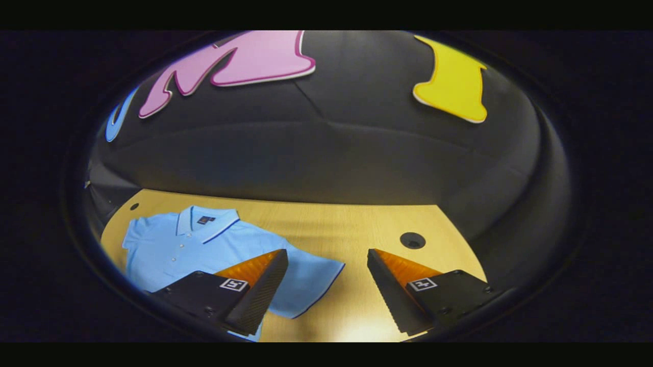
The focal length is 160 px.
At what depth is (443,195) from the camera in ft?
1.086

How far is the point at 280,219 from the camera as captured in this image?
29.7cm

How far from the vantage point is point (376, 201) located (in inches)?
13.90

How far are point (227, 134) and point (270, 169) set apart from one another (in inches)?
4.72

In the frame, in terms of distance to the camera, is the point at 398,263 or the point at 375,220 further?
the point at 375,220

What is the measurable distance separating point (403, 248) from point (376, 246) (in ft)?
0.178

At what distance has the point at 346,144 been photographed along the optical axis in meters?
0.237

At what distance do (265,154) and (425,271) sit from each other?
0.289m

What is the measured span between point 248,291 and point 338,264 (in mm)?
168

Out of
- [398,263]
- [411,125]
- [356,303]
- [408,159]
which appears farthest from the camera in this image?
[408,159]

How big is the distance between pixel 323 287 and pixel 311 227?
0.136 m

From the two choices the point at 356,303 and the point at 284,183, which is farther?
the point at 284,183

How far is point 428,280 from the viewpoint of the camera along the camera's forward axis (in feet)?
0.208

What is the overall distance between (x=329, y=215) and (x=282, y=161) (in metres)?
0.154

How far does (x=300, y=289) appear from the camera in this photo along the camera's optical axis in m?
0.168

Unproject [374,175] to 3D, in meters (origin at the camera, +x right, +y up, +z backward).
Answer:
(0.093, 0.045, -0.291)

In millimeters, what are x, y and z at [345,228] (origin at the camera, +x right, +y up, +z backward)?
(34, -70, -285)

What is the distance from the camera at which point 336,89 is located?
0.158m

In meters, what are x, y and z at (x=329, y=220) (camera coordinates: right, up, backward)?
(0.006, -0.055, -0.304)

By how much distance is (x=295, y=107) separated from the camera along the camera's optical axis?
0.594ft

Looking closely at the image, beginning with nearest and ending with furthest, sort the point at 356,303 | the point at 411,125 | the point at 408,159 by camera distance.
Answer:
the point at 356,303 → the point at 411,125 → the point at 408,159

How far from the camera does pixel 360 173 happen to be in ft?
0.944

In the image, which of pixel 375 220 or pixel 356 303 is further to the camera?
pixel 375 220
